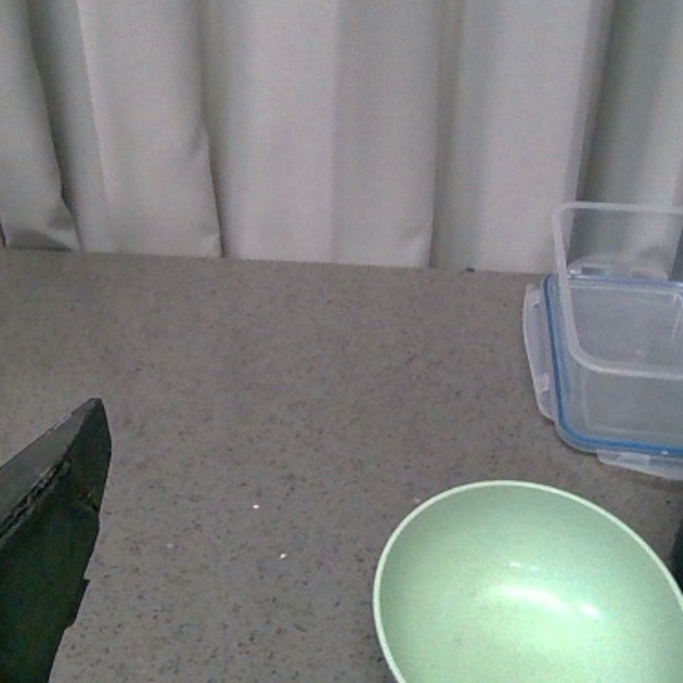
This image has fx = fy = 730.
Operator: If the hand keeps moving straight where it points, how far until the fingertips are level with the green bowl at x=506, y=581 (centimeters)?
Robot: Approximately 15.6cm.
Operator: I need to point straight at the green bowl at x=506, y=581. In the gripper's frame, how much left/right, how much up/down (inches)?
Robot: You'd move 3.1in right and 10.0in down.
